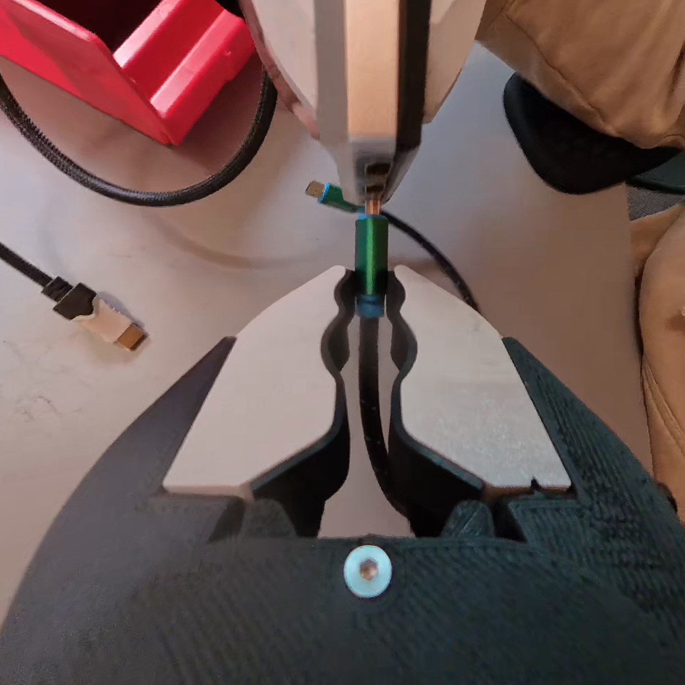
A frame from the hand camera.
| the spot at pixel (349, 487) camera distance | 10.8 inches |
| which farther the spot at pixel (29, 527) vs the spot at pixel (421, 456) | the spot at pixel (29, 527) |
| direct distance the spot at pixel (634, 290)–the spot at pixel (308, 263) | 10.8 inches |
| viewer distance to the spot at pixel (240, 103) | 11.2 inches |
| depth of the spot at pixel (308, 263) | 11.1 inches |
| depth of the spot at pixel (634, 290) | 12.5 inches |
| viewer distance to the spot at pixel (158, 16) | 10.9 inches |
